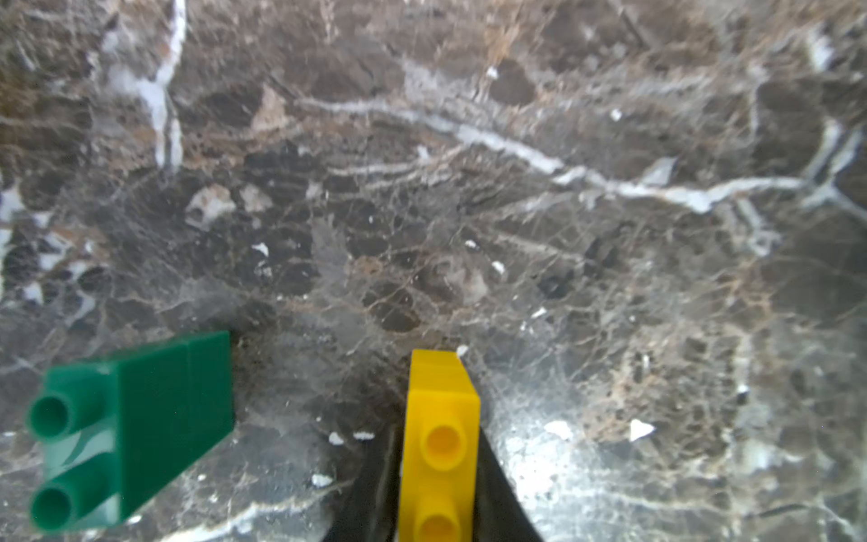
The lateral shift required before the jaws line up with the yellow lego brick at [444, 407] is 4mm right.
